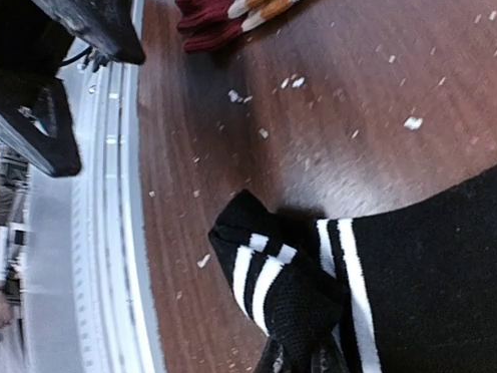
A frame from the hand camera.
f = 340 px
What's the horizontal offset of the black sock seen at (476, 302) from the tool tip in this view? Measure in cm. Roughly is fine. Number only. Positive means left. -4
